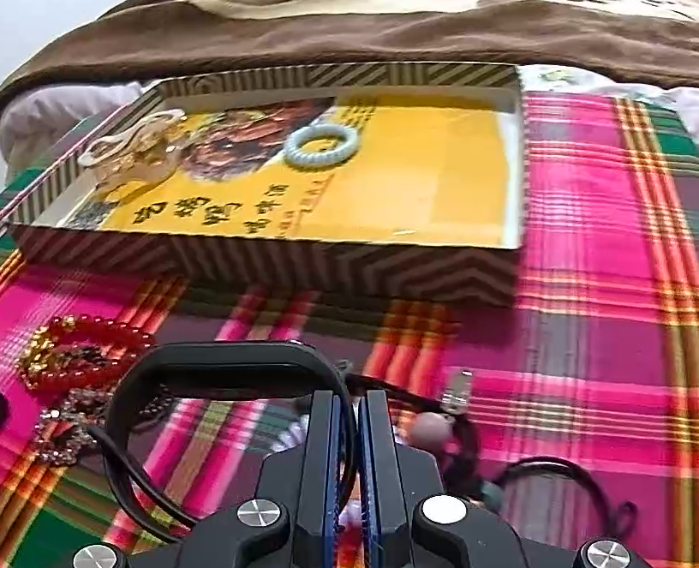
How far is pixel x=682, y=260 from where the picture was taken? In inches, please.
That's 9.5 inches.

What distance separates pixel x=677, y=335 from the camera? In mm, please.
Approximately 208 millimetres.

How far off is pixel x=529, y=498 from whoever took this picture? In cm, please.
About 16.9 centimetres from the camera.

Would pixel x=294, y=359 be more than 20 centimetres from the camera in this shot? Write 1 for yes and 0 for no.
0

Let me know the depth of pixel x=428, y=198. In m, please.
Approximately 0.305 metres.

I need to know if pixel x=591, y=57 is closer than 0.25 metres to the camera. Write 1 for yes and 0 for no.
0

